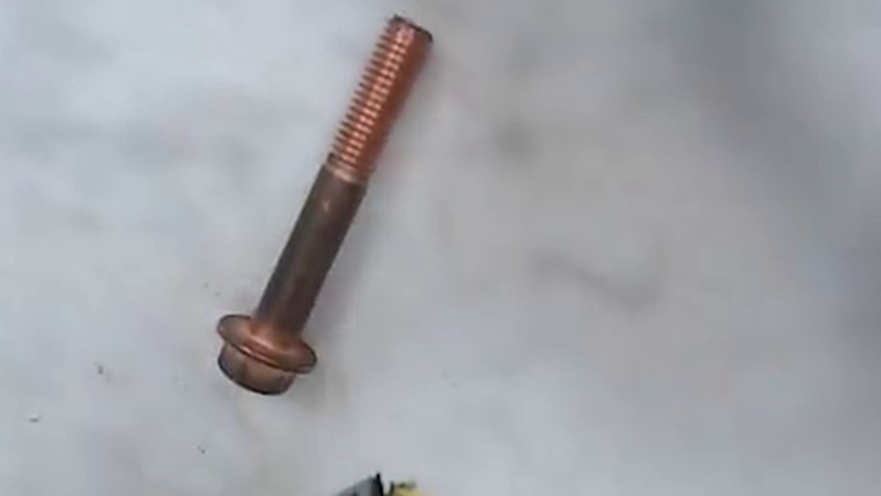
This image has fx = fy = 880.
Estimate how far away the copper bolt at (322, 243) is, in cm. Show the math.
Actual span ~ 7.5 cm
Edges: (243, 385), (427, 56)
Apparent span = sqrt((427 - 243)**2 + (385 - 56)**2) = 377 px
Distance from the camera = focal length * actual span / apparent span = 880 * 7.5 / 377 = 17.5 cm
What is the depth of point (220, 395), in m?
0.193
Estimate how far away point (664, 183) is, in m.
0.171
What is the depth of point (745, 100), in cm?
16.4
